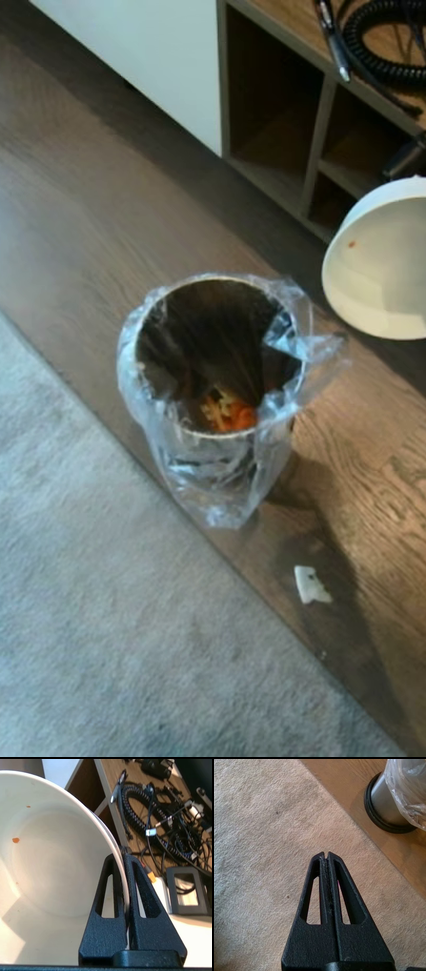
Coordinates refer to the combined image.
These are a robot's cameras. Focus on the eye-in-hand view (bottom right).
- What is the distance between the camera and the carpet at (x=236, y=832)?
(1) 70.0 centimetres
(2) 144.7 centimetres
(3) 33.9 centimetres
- 1
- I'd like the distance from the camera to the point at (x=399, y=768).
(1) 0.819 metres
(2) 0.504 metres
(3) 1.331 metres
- 2
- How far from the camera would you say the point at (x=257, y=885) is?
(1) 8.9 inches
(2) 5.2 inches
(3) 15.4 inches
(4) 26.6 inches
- 4
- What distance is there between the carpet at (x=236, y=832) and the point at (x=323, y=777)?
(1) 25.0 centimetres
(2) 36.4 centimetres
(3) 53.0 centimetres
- 2
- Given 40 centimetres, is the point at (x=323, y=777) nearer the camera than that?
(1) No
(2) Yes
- 1
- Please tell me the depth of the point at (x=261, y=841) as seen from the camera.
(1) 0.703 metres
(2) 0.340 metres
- 1
